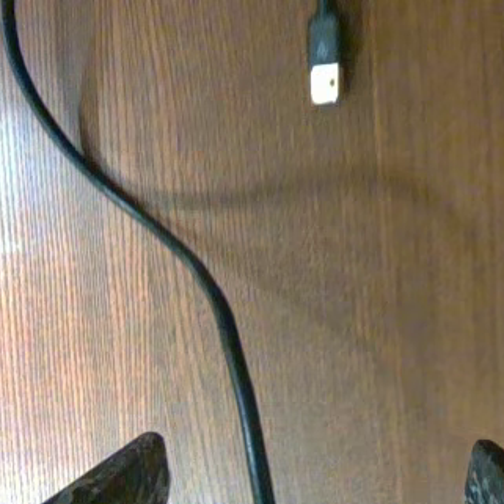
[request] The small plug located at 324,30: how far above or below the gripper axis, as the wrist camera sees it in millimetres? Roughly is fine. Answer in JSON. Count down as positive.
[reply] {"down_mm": -74}
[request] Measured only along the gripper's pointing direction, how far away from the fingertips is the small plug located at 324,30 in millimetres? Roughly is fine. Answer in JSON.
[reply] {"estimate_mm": 148}
